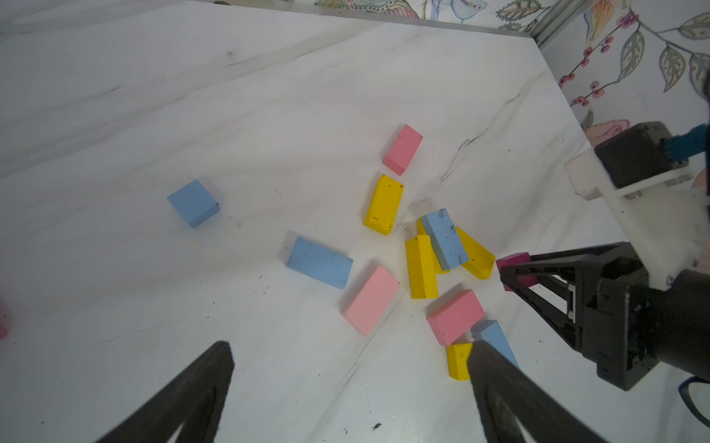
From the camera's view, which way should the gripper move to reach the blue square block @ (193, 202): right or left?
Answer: left
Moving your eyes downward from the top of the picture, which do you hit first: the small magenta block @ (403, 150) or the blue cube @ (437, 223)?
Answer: the small magenta block
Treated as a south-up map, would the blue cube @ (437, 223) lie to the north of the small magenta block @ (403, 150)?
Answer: yes
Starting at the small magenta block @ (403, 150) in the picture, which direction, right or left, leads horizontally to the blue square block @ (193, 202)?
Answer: left
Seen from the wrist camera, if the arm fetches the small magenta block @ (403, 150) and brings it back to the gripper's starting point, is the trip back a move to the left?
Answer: yes
